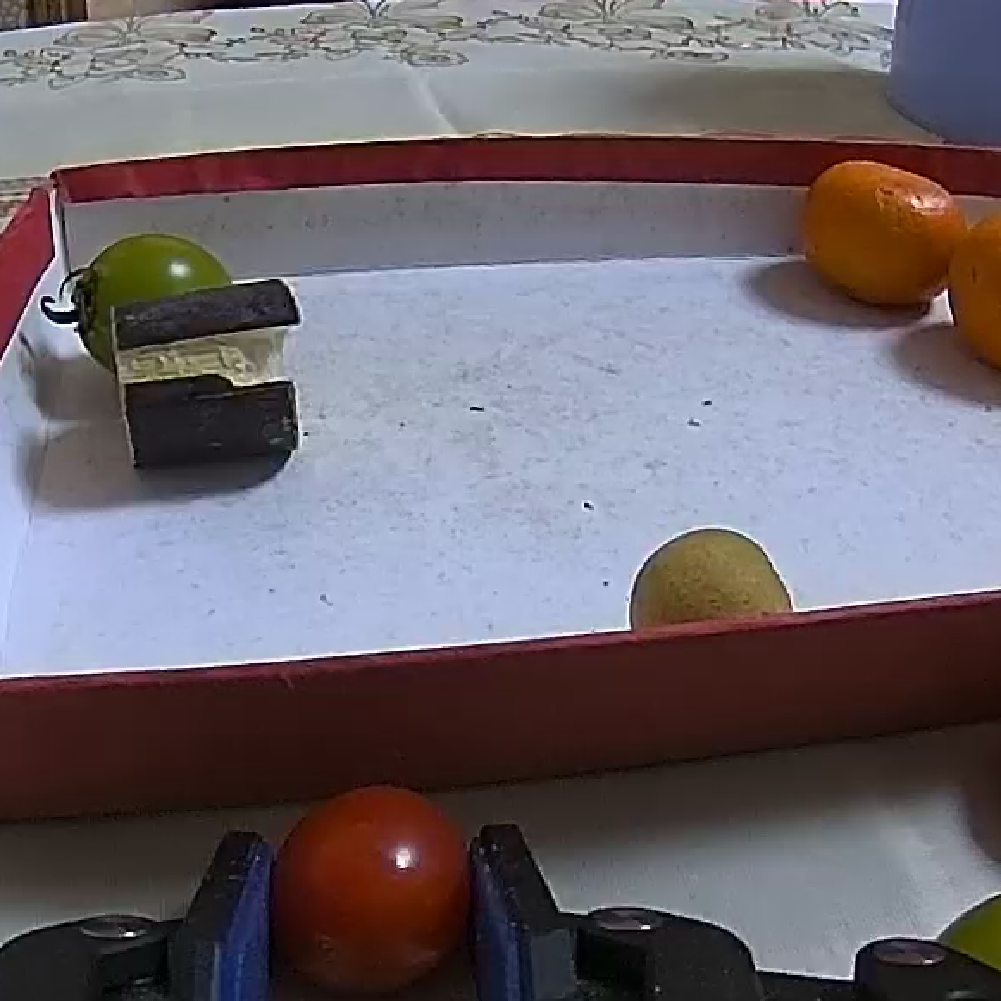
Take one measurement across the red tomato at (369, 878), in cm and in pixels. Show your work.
Actual size ≈ 2.4 cm
Edge pixels: (369, 788), (369, 993)
Size in pixels = 993 − 788 = 205 px
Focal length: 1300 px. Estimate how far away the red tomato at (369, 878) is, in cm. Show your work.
Depth = focal length × actual size / size in pixels = 1300 × 2.4 / 205 = 15.2 cm
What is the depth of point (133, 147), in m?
0.44
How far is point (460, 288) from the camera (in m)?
0.33
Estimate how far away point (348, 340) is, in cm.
30.5
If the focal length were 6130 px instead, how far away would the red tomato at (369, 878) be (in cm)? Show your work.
Depth = focal length × actual size / size in pixels = 6130 × 2.4 / 205 = 71.8 cm
